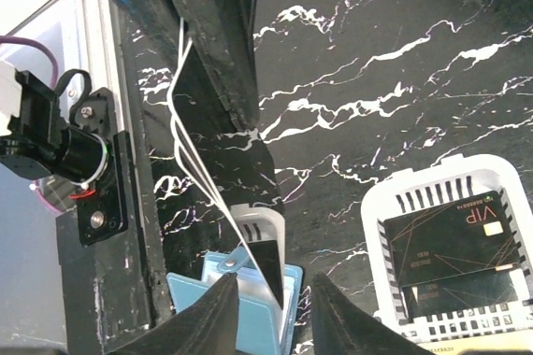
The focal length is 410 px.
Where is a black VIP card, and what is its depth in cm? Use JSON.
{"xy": [450, 241], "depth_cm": 30.1}
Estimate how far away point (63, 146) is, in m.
0.423
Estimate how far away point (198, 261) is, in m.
0.410
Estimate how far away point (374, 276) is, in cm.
29.2
